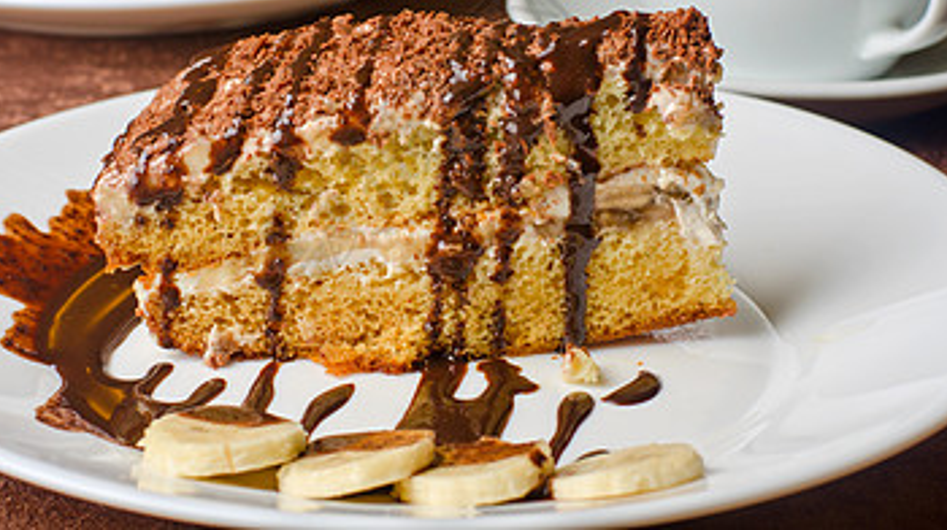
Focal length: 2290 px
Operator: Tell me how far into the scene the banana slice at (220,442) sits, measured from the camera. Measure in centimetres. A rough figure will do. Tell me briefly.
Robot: 42 centimetres.
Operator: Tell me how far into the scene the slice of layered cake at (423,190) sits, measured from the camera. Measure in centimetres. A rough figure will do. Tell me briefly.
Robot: 48 centimetres.
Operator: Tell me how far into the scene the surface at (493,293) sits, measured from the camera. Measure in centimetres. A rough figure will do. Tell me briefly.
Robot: 48 centimetres.
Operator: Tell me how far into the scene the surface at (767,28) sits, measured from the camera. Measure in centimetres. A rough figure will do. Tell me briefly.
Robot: 59 centimetres.
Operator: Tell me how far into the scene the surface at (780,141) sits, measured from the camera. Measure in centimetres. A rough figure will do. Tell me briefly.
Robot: 53 centimetres.
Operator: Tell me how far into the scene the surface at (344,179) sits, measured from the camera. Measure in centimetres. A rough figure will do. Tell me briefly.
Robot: 47 centimetres.
